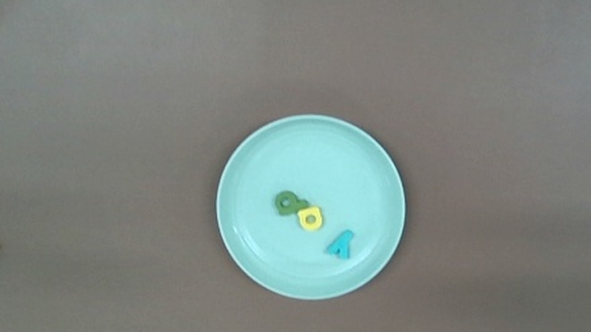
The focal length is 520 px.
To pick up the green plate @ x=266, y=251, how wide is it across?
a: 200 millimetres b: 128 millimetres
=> a
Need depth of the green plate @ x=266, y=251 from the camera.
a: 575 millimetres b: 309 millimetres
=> a
